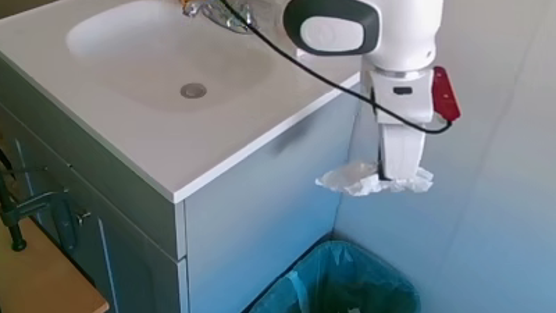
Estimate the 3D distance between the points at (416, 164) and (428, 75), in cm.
10.4
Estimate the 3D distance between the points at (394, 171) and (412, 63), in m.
0.129
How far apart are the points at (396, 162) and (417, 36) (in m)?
0.146
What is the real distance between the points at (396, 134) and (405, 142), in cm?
1.4
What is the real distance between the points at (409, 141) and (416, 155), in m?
0.020
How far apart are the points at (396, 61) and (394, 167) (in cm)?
12.4
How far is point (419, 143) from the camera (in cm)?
61.9
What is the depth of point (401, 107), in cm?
60.7
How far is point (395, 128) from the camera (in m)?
0.620
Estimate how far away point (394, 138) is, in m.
0.620
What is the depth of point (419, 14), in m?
0.582
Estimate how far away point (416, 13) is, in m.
0.580
